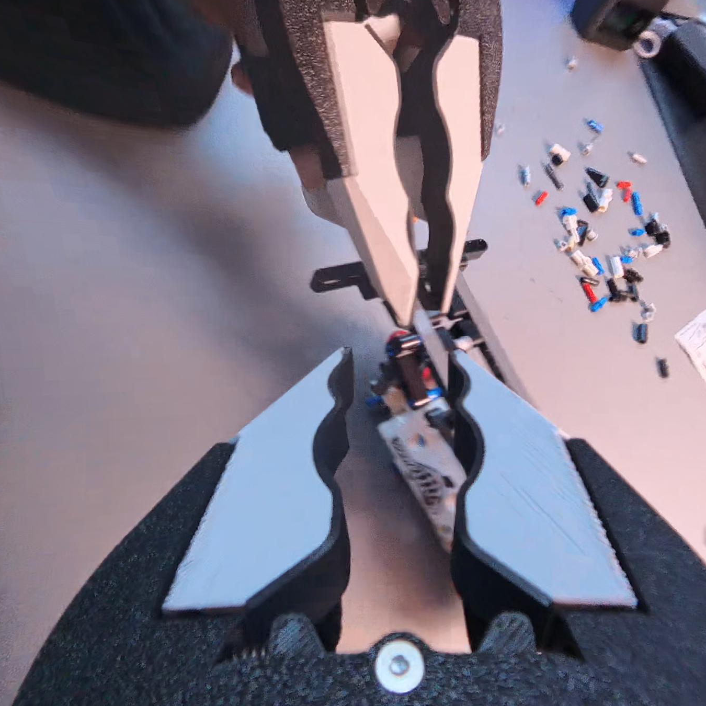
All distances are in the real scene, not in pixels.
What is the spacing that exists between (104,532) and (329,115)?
188mm

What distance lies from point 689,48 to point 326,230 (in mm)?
502

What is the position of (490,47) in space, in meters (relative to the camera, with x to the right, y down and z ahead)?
(0.054, -0.115, 0.168)

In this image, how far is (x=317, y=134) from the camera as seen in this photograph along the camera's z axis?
0.474 feet

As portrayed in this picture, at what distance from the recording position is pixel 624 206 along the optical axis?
374 millimetres

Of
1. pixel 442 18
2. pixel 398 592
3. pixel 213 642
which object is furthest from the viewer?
pixel 398 592

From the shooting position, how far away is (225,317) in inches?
9.54

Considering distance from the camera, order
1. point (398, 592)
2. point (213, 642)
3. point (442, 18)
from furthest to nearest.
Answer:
point (398, 592) → point (442, 18) → point (213, 642)

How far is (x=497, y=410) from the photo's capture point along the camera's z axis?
0.099m

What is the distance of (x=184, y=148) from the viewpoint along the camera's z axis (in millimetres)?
276

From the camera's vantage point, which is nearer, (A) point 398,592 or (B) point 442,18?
(B) point 442,18

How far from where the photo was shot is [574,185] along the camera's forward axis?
0.366 m

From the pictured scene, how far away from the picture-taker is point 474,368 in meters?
0.119

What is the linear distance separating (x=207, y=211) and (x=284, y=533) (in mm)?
232

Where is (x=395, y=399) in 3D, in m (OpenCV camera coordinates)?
(0.021, 0.023, 0.196)

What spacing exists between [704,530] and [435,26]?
34.7 centimetres

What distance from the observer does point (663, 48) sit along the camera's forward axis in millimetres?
475

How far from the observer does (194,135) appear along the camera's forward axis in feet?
0.923

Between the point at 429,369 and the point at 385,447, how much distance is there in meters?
0.073

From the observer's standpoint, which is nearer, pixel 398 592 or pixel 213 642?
pixel 213 642

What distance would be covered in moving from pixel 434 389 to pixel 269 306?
0.385 feet

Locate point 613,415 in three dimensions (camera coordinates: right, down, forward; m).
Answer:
(0.192, 0.046, 0.283)
